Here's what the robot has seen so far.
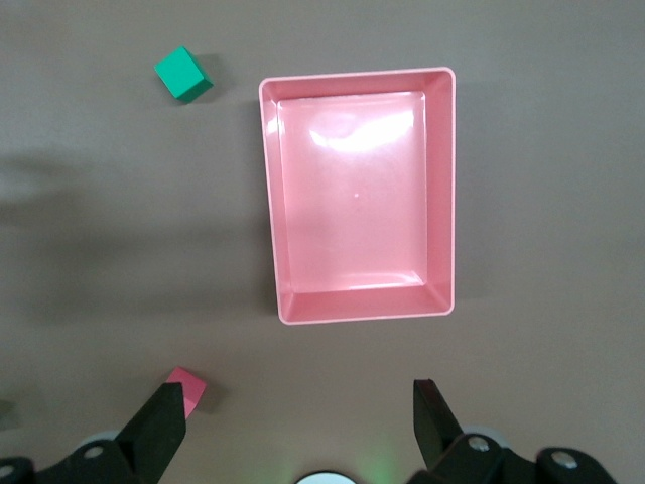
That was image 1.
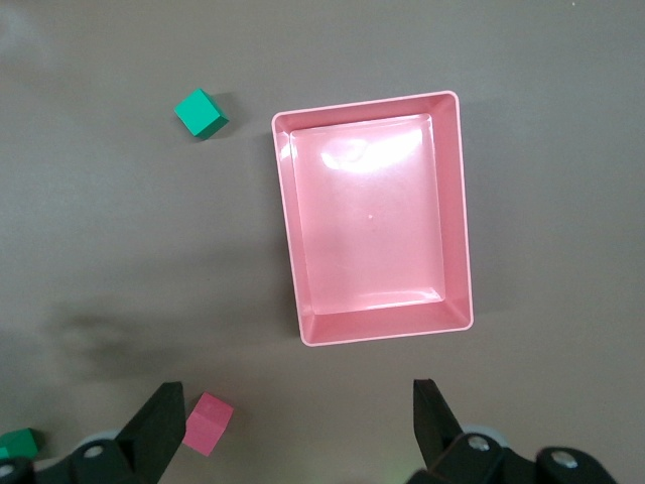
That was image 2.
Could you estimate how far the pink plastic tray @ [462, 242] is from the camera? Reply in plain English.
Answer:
In this image, the depth of the pink plastic tray @ [462, 242] is roughly 53.7cm.
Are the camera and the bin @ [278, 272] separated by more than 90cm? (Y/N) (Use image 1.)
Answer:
N
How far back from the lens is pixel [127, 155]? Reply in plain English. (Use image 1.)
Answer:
The depth of pixel [127, 155] is 58.5cm.
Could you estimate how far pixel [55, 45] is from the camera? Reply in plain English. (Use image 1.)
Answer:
The z-distance from the camera to pixel [55, 45] is 55.1cm.
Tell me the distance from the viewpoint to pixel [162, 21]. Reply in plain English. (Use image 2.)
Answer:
The camera sees pixel [162, 21] at a depth of 57.8cm.
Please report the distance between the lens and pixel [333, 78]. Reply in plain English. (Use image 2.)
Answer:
From the lens, pixel [333, 78] is about 58.5cm away.
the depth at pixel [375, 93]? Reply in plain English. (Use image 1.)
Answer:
Relative to the camera, pixel [375, 93] sits at a depth of 56.7cm.
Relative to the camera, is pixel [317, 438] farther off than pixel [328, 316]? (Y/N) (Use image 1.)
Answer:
Y
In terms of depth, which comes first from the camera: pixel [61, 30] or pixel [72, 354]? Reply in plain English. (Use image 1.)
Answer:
In the depth comparison of pixel [61, 30] and pixel [72, 354], the closer one is pixel [61, 30].
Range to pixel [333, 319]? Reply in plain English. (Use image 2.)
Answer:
The range from the camera to pixel [333, 319] is 62.4cm.
